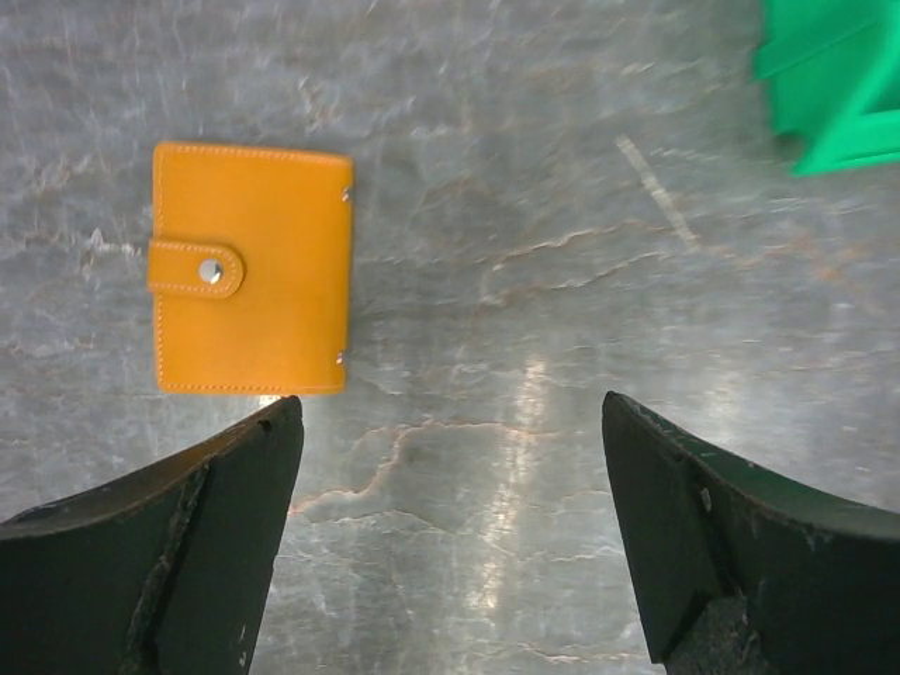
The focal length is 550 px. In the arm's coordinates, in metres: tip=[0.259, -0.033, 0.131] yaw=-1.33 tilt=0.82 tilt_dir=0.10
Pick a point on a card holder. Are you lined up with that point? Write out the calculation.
Card holder: pixel (248, 267)
Where the gripper would land if it went straight down: (416, 367)
Offset right in the picture ≈ -0.072 m
Offset up in the picture ≈ 0.046 m
Picture right, in the arm's axes = (cos(yaw), sin(yaw)) = (cos(-1.33), sin(-1.33)) = (0.238, -0.971)
Picture up, in the arm's axes = (-sin(yaw), cos(yaw)) = (0.971, 0.238)
Move = offset right * picture right + offset up * picture up = -0.072 * (0.238, -0.971) + 0.046 * (0.971, 0.238) = (0.028, 0.081) m
Goal = tip + move = (0.259, -0.033) + (0.028, 0.081) = (0.287, 0.048) m
Length of the move = sqrt(0.028^2 + 0.081^2) = 0.086 m
Lined up (within 0.02 m)? 0.086 >= 0.02, so no
